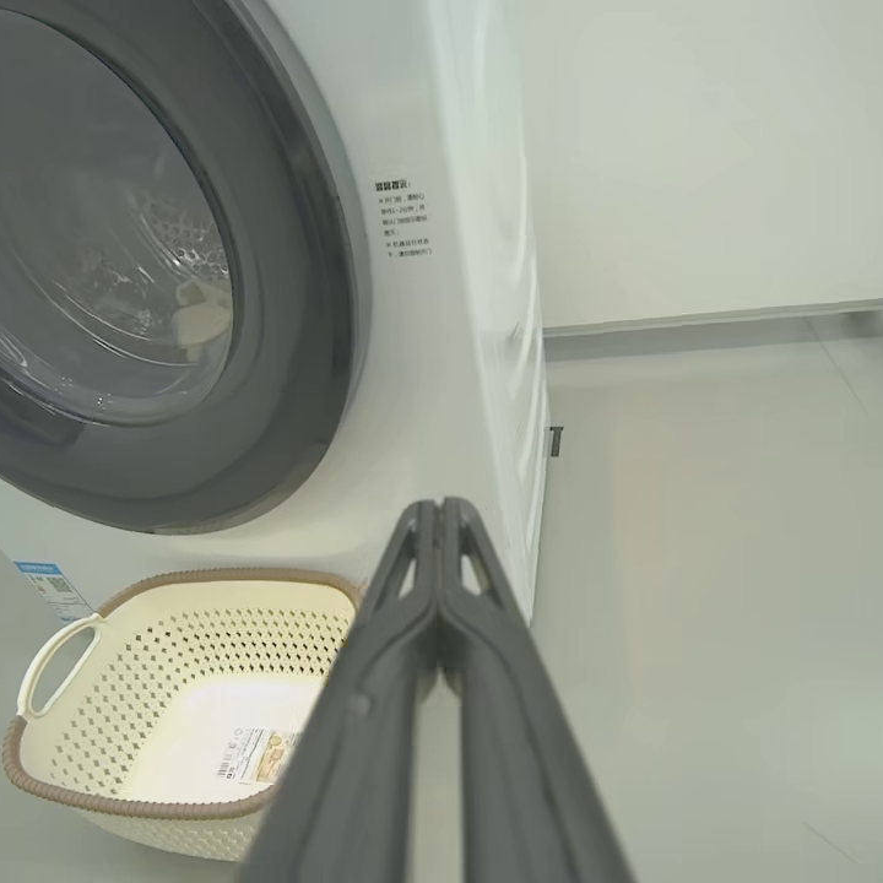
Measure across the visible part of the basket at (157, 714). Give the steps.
True size ≈ 23.1 cm
Endpoints: (105, 829), (224, 571)
Size in pixels = √((224 - 105)² + (829 - 571)²) = 284 px
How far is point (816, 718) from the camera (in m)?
0.514
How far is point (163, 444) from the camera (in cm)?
49.2
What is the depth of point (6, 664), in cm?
74.9
